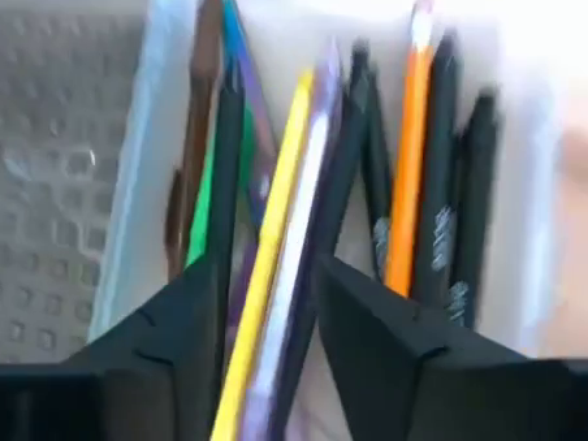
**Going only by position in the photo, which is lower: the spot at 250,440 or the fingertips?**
The spot at 250,440 is lower in the photo.

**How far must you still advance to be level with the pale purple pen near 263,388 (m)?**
Looks like 0.01 m.

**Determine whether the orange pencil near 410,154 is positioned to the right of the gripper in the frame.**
Yes.

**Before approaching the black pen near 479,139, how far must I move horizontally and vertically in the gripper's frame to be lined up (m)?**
Shift 0.07 m right and 0.03 m up.

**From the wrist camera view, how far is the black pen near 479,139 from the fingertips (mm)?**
Around 86 mm, I'd say.

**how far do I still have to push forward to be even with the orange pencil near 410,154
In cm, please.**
Around 4 cm to go.

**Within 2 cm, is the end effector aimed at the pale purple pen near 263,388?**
No.

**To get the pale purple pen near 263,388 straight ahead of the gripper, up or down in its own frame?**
You'd move down.

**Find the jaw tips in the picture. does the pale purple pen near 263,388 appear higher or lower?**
The pale purple pen near 263,388 is lower in the picture.

